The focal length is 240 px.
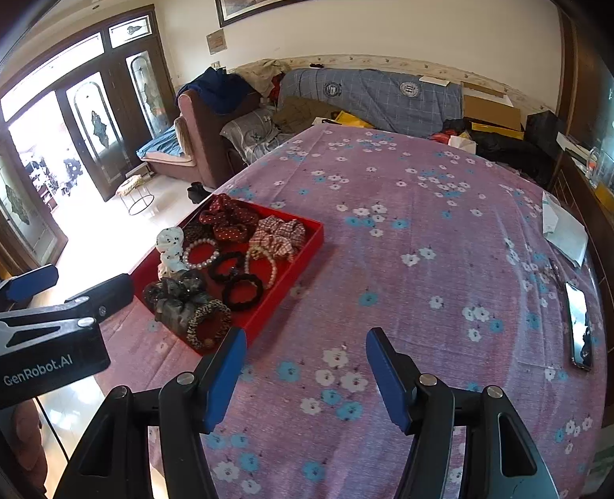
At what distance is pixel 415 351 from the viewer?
9.31 inches

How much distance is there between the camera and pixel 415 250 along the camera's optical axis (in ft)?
1.107

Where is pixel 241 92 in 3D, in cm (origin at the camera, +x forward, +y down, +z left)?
(158.1, -124.9, 50.8)

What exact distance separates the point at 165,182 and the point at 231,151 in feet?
3.962

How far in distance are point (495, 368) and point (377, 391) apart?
0.514ft

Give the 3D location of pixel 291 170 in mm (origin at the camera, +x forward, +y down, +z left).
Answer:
(529, -179, 36)

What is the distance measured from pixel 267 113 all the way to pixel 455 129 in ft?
4.618

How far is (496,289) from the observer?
27.3 cm

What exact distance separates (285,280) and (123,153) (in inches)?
143.76

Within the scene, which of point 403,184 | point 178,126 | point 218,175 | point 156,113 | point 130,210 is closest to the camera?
point 403,184

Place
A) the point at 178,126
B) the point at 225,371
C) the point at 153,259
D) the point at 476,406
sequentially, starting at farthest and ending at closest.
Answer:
the point at 178,126 > the point at 153,259 > the point at 225,371 > the point at 476,406

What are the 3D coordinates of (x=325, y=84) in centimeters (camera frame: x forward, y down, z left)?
(154.1, -126.6, -14.3)

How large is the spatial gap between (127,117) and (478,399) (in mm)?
3909

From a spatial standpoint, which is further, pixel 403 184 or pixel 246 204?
pixel 403 184

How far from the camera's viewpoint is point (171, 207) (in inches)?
77.38

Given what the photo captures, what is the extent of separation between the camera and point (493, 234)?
34.4 centimetres

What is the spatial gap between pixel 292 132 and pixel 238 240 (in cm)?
151.6

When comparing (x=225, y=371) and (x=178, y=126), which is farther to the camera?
(x=178, y=126)

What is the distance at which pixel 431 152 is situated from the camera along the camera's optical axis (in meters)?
0.559

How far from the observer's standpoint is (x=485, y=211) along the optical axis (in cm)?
38.6

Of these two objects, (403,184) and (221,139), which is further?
(221,139)

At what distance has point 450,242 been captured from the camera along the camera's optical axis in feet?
1.125

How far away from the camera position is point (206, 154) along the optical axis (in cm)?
169.6
